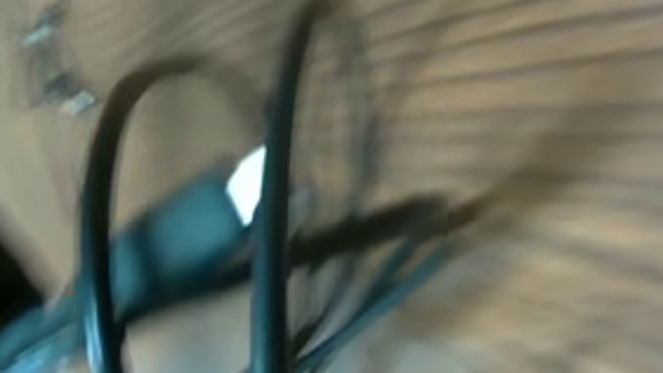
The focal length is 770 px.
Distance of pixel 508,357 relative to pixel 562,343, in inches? Roughly 0.8 inches.
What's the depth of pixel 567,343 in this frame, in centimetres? Roughly 17.0 centimetres.
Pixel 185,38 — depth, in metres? Roughly 0.328 metres.
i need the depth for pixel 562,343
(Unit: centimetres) Roughly 17.1 centimetres.
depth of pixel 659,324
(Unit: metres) Roughly 0.148 metres.
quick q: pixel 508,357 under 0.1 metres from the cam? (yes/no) No.
